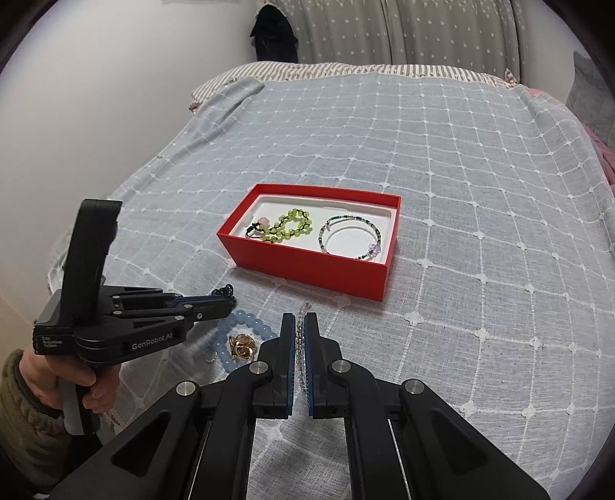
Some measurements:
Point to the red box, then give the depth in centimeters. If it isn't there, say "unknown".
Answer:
(307, 269), 22.3 centimeters
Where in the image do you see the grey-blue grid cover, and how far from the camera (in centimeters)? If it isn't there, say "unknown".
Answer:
(461, 192), 29.9 centimeters
